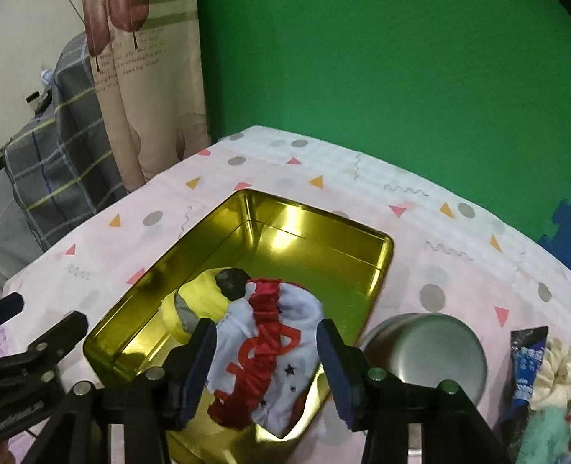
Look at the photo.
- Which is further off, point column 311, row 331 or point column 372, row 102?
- point column 372, row 102
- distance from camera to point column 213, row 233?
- 261 millimeters
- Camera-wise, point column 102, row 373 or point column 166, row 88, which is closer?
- point column 102, row 373
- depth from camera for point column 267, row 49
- 426 millimeters
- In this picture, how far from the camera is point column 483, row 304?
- 206 millimeters
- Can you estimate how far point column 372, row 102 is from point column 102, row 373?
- 486 millimeters
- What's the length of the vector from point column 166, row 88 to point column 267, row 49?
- 216 millimeters
